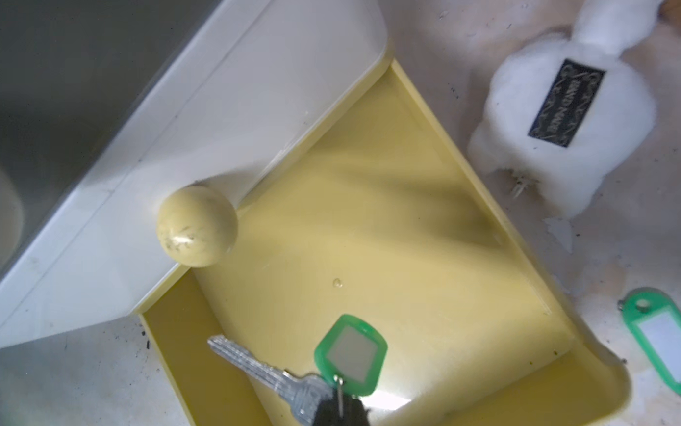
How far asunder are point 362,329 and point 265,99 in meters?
0.078

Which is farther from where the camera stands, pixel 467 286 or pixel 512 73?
pixel 467 286

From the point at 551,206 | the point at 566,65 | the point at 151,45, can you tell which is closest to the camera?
the point at 151,45

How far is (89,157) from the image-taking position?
8.1 cm

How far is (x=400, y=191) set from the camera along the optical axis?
0.205 m

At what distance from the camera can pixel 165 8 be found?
6.8 cm

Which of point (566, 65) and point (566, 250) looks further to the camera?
point (566, 250)

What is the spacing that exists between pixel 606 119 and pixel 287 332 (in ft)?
0.660

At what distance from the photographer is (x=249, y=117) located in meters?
0.110

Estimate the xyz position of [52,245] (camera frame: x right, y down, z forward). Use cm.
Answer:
(-8.6, 0.9, 9.6)

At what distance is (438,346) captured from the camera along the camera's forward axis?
0.195m

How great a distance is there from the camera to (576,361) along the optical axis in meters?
0.167

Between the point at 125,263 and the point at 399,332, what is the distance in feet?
0.497

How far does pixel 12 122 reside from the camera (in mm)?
65

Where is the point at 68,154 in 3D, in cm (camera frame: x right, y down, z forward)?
(-6.5, -1.3, 7.7)

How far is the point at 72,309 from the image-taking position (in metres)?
0.131

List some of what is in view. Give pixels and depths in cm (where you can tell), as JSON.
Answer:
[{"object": "small white plush", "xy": [559, 110], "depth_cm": 14.7}, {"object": "silver key", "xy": [253, 365]}, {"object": "yellow drawer", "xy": [406, 248], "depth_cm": 20.3}, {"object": "green tag", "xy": [352, 359], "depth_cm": 10.3}]

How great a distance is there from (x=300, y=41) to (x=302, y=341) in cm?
17.6
